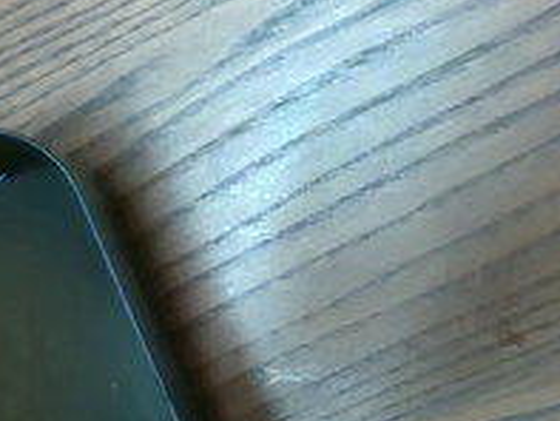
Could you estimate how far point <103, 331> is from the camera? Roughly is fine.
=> Seen from the camera, point <103, 331> lies at a depth of 26 centimetres.
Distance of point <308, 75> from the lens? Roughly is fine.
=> Seen from the camera, point <308, 75> lies at a depth of 25 centimetres.
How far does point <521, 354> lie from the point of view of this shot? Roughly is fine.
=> Relative to the camera, point <521, 354> sits at a depth of 24 centimetres.
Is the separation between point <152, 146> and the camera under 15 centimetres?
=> no
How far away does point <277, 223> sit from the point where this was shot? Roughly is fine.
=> In this image, the depth of point <277, 223> is roughly 25 centimetres.
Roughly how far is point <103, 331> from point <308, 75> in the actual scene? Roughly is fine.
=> The distance separating point <103, 331> and point <308, 75> is roughly 9 centimetres.
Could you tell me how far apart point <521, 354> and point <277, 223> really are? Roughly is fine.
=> In the real scene, point <521, 354> and point <277, 223> are separated by 7 centimetres, point to point.
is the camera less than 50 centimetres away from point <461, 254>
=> yes
